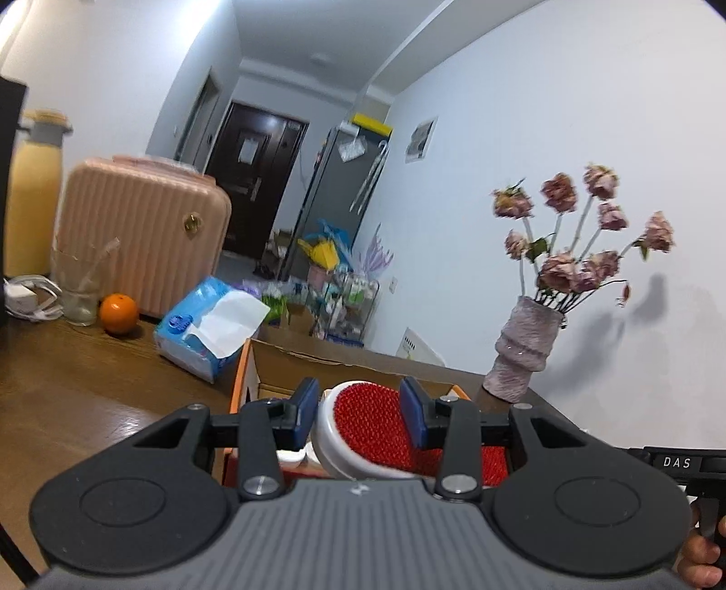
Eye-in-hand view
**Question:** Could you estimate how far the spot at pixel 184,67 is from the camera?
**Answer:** 2.01 m.

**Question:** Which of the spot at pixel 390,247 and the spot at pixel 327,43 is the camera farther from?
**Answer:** The spot at pixel 327,43.

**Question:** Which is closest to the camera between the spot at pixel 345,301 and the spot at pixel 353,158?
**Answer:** The spot at pixel 345,301.

